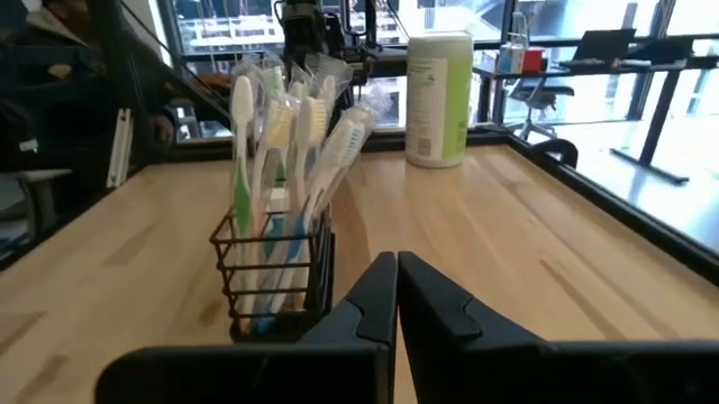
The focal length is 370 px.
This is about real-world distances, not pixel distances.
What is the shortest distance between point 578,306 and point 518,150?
439mm

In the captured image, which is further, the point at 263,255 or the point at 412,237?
the point at 412,237

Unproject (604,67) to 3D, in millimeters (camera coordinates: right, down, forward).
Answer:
(1497, -840, 2264)

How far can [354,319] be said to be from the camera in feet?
0.21

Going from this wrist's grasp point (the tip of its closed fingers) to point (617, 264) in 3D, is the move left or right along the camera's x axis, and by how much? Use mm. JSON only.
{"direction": "right", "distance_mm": 250}

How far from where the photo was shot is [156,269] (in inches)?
14.80

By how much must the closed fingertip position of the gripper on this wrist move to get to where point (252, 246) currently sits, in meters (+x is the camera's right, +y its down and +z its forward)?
(-0.089, 0.012, 0.142)

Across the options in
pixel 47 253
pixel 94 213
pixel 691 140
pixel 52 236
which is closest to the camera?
pixel 47 253

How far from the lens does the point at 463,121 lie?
0.62 meters

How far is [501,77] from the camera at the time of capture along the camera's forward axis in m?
2.25

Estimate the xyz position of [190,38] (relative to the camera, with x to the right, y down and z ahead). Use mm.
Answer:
(-1594, -1477, 3273)

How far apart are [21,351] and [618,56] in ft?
9.71

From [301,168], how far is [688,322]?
336 mm

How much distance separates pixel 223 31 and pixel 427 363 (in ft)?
12.32

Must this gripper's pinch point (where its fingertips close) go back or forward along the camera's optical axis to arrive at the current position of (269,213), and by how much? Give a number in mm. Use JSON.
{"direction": "forward", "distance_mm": 151}

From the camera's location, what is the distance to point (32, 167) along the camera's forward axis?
0.72 m

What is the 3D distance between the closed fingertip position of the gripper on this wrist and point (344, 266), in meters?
0.28

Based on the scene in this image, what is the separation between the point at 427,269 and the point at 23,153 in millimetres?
910

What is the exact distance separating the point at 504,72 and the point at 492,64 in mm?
268

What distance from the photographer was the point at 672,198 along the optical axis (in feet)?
7.70

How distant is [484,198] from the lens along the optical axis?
0.52 metres

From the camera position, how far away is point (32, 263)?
0.39 metres

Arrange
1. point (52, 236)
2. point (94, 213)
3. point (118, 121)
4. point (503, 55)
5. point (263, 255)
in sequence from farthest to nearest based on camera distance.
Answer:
1. point (503, 55)
2. point (118, 121)
3. point (94, 213)
4. point (52, 236)
5. point (263, 255)

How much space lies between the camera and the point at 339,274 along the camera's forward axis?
369 mm

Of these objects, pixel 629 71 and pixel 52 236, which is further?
pixel 629 71

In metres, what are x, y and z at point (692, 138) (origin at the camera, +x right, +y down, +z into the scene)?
(2.959, -0.572, 3.273)

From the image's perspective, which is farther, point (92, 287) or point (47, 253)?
point (47, 253)
